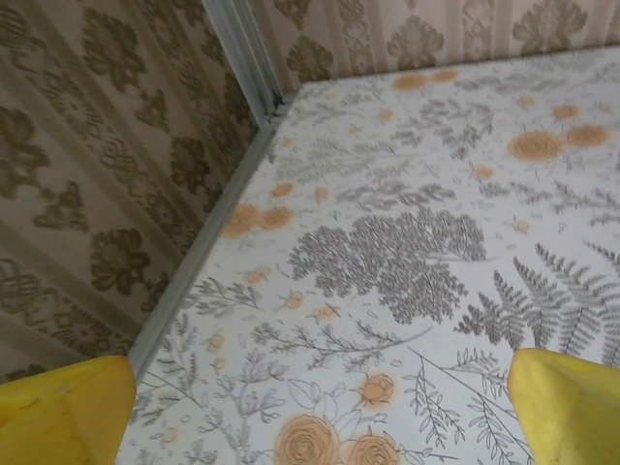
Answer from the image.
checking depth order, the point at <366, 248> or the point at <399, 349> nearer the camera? The point at <399, 349>.
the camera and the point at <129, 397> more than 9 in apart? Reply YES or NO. NO.
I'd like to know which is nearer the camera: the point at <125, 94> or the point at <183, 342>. The point at <183, 342>.
